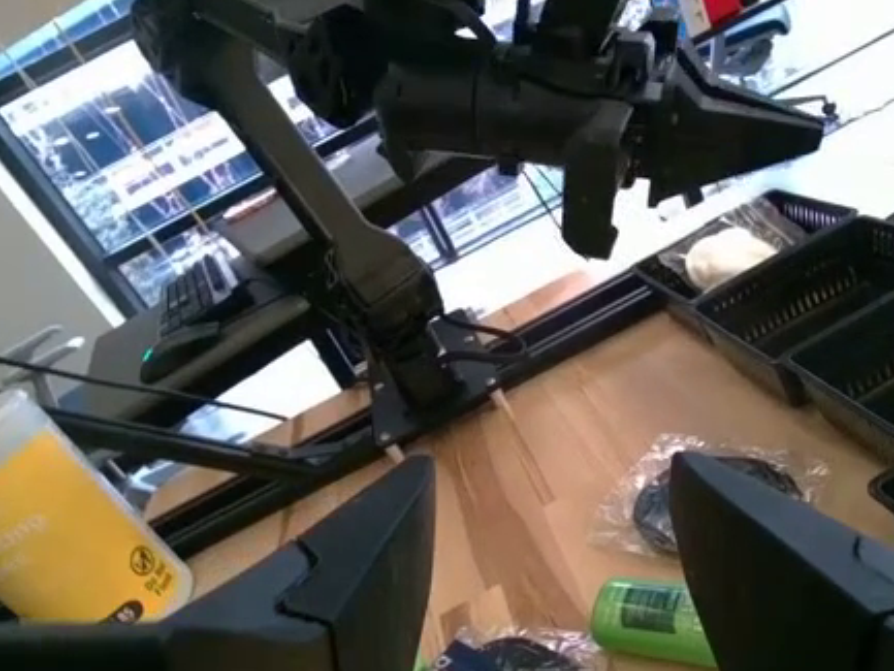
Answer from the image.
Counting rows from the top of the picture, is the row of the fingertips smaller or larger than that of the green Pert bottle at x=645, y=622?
The row number is smaller for the fingertips.
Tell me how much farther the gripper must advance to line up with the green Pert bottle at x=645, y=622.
169 millimeters along the approach axis.
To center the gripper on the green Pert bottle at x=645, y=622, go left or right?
The green Pert bottle at x=645, y=622? right.
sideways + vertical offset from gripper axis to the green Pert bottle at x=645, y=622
Move 60 millimeters to the right and 182 millimeters down.
